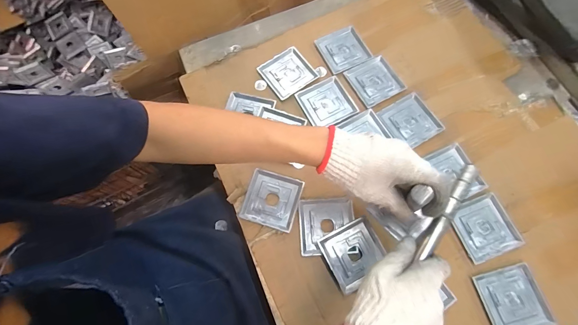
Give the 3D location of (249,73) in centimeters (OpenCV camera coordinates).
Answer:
(-7.8, -17.8, 57.6)

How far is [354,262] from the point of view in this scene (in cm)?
45.1

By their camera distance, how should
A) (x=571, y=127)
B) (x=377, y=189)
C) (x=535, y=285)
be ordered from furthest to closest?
(x=571, y=127), (x=535, y=285), (x=377, y=189)

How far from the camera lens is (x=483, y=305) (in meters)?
0.43

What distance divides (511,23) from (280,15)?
470 mm

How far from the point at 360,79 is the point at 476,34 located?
0.850 ft

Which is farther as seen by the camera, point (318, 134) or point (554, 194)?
point (554, 194)

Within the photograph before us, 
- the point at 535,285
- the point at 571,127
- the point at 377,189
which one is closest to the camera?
the point at 377,189

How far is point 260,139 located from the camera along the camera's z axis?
0.34 meters

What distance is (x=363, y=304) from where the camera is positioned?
30.1 centimetres

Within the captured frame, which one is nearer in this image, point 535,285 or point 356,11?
point 535,285

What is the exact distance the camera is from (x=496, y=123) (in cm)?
52.7

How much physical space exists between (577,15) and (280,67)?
1.659ft

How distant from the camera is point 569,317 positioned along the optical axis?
1.399ft

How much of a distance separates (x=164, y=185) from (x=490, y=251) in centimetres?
100.1

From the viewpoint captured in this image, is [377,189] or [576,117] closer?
[377,189]

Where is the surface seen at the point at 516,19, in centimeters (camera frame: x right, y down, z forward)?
(44.4, -27.8, 56.1)

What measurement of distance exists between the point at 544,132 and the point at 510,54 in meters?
0.17

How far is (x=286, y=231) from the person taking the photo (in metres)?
0.47

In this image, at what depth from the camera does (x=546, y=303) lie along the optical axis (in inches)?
16.89

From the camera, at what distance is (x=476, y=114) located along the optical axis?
532 millimetres

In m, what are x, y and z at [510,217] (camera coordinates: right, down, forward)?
(0.362, 0.090, 0.470)

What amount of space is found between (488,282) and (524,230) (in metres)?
0.11
